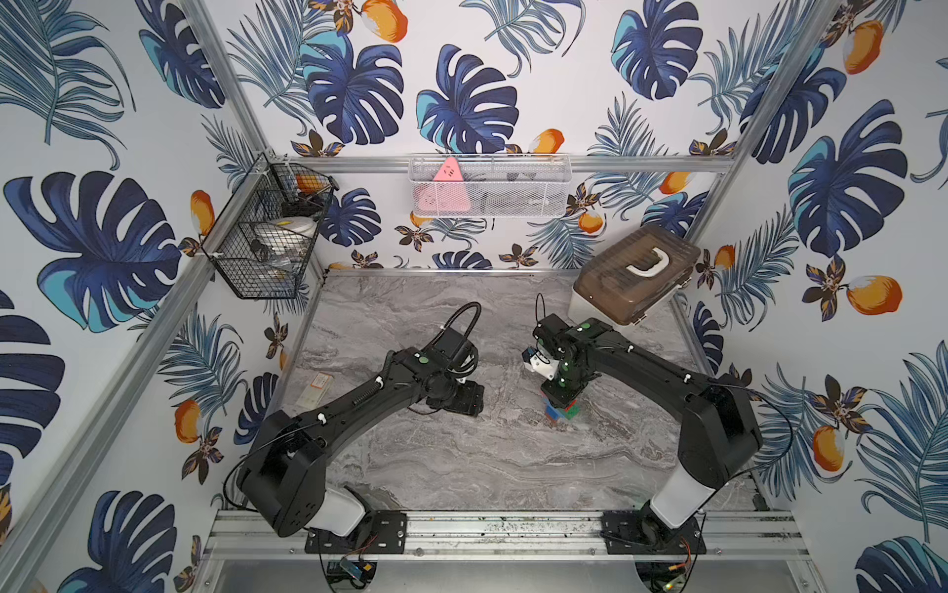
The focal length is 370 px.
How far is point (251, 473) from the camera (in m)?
0.453
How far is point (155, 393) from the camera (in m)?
0.677
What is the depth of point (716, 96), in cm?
84.3
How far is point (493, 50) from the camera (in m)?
0.771
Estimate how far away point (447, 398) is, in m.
0.703
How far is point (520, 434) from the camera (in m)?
0.899
